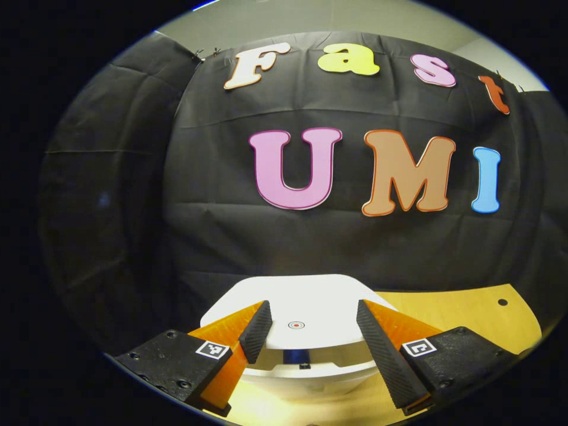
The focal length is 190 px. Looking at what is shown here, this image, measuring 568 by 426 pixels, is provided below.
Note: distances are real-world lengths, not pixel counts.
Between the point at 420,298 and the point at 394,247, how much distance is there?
0.813ft

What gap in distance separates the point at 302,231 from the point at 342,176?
238 mm

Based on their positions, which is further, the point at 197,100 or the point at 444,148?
the point at 197,100

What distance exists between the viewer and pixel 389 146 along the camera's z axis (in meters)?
0.432

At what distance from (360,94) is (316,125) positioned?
0.635ft

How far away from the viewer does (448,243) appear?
0.467m

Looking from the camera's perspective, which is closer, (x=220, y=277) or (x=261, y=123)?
(x=261, y=123)

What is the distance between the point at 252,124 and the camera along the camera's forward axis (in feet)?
1.839

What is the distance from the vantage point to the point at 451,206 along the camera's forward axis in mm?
436

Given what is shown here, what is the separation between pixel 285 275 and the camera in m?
0.698

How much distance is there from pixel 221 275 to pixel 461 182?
102.2 centimetres

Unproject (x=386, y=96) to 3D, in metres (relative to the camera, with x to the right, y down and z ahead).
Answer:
(0.302, -0.424, 0.412)

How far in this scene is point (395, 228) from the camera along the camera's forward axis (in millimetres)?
520

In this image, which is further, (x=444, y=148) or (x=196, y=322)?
(x=196, y=322)

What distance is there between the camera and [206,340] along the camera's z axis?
79mm

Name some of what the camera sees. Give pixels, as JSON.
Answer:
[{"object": "pop can", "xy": [296, 355]}]

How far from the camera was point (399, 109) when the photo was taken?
409 mm

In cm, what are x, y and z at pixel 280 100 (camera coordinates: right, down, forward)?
(-3.0, -42.2, 51.5)
